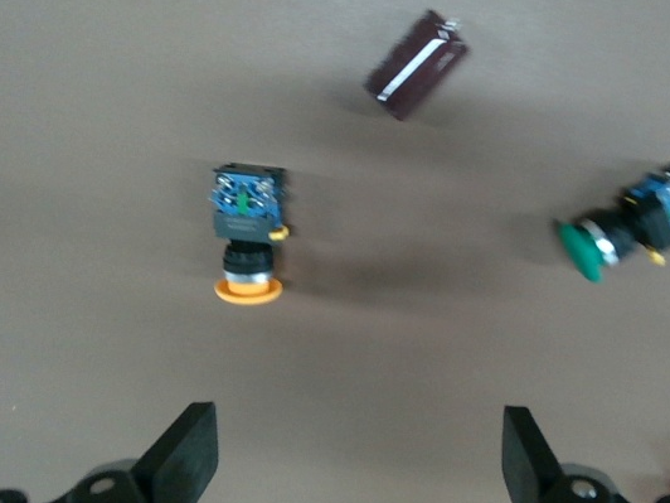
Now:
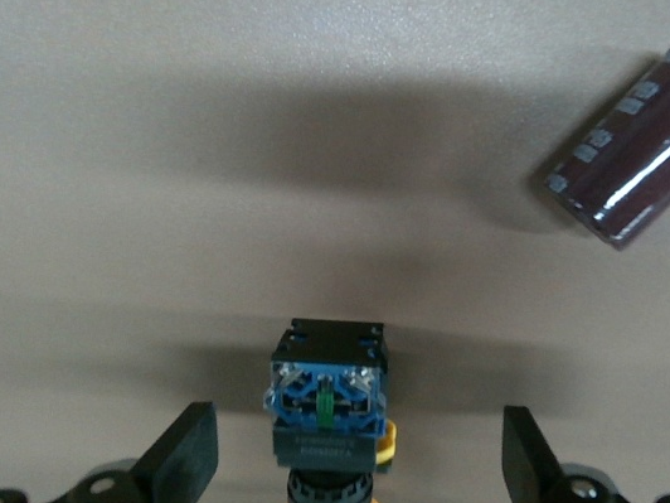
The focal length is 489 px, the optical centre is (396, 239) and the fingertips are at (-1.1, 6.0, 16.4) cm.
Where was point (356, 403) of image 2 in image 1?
[259, 200]
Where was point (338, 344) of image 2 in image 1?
[252, 170]
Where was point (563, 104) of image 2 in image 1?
[381, 41]
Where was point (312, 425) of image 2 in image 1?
[235, 211]
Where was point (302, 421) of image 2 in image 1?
[229, 209]
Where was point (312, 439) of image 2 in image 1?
[234, 219]
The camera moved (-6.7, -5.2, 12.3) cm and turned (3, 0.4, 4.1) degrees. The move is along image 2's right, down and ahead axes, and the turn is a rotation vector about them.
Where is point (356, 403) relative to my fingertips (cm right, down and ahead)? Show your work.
Match in image 1: (259, 200)
Lens distortion: small
With the camera's turn undone = (259, 200) rotated by (-3, -0.4, -4.1) degrees = (254, 236)
Shift in y = 236 - 403 = -167 px
Pixels from centre = 236 - 239 = -3 px
Depth = (focal length * move down - pixels from centre * move ahead) / shift = (489 * (-5.2) - (-3) * 12.3) / (-167) = (-2542.8 - (-36.9)) / (-167) = -2505.9 / (-167) = 15.0 cm
Right of the camera = (x - centre x) * depth / focal length = (356 - 396) * 15.0 / 489 = -1.2 cm
Down from the camera = (y - centre y) * depth / focal length = (403 - 239) * 15.0 / 489 = 5.0 cm
Offset = (right, down, depth) - fingertips = (-1.2, 5.0, 15.0) - (-1.1, 6.0, 16.4) = (-0.1, -1.0, -1.4) cm
Between the fingers? maybe
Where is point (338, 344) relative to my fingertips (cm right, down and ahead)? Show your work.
Match in image 1: (252, 170)
Lens distortion: small
With the camera's turn undone = (252, 170) rotated by (-3, -0.4, -4.1) degrees = (245, 206)
Shift in y = 206 - 344 = -138 px
Pixels from centre = 206 - 239 = -33 px
Depth = (focal length * move down - pixels from centre * move ahead) / shift = (489 * (-5.2) - (-33) * 12.3) / (-138) = (-2542.8 - (-405.9)) / (-138) = -2136.9 / (-138) = 15.5 cm
Right of the camera = (x - centre x) * depth / focal length = (338 - 396) * 15.5 / 489 = -1.8 cm
Down from the camera = (y - centre y) * depth / focal length = (344 - 239) * 15.5 / 489 = 3.3 cm
Offset = (right, down, depth) - fingertips = (-1.8, 3.3, 15.5) - (-1.1, 6.0, 16.4) = (-0.7, -2.7, -0.9) cm
Between the fingers? no
